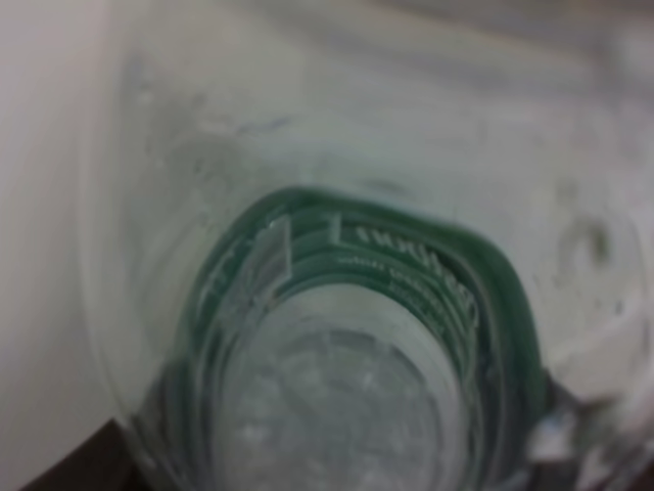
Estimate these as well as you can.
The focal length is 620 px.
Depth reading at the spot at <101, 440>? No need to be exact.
About 9 centimetres
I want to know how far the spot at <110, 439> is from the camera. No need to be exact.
About 9 centimetres
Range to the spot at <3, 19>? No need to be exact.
About 20 centimetres
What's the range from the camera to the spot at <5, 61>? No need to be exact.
About 20 centimetres
